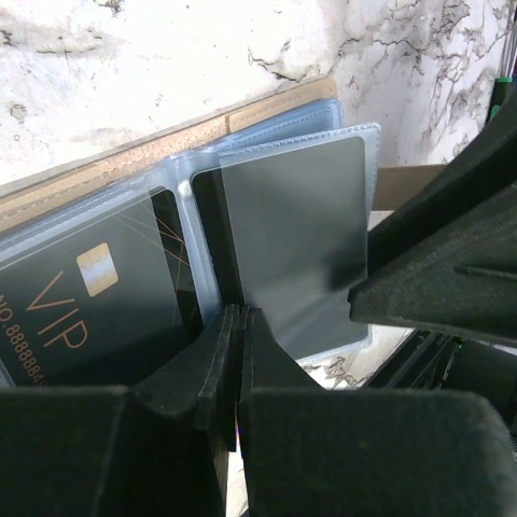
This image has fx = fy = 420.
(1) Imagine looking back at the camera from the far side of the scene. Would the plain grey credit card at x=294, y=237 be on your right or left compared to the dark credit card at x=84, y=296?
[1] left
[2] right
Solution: 1
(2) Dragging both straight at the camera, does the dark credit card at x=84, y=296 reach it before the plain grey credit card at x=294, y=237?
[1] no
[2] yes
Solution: 2
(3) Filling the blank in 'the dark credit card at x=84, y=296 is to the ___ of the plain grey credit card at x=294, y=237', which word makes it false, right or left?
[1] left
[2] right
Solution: 2
